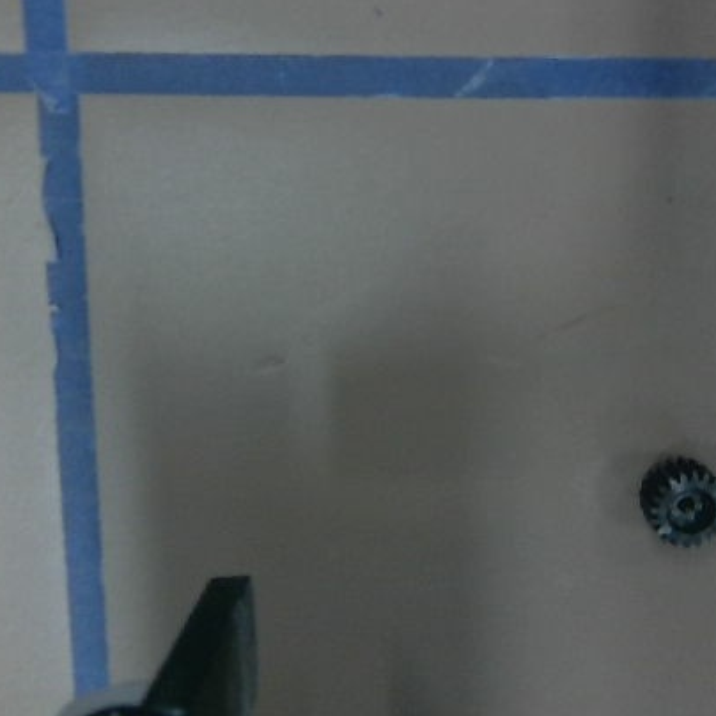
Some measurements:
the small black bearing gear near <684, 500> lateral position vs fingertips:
Right: 54 mm.
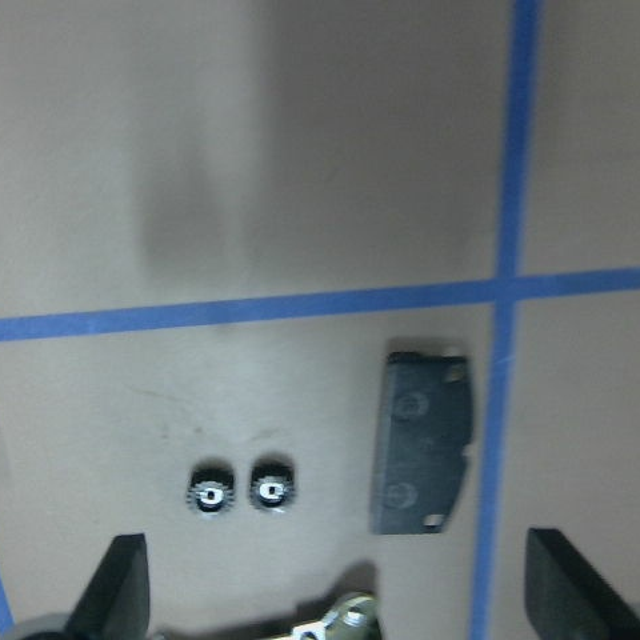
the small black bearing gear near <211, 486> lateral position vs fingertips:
Left: 47 mm.
